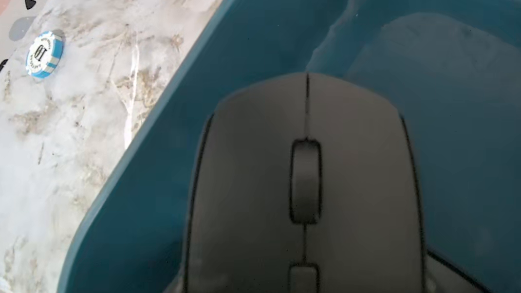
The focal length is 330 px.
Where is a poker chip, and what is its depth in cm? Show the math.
Location: (44, 57)
Edges: (33, 76), (55, 33)
Span in pixels = sqrt((55 - 33)^2 + (76 - 33)^2) = 48 px
True span ≈ 4.0 cm
Distance = focal length * true span / span in pixels = 330 * 4.0 / 48 = 27.5 cm
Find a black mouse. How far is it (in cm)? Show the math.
Location: (303, 278)
Edges: (187, 232), (422, 232)
Span in pixels = 422 - 187 = 235 px
True span ≈ 5.1 cm
Distance = focal length * true span / span in pixels = 330 * 5.1 / 235 = 7.2 cm
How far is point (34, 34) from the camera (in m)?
0.32
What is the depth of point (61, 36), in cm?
29.6
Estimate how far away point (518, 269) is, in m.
0.12
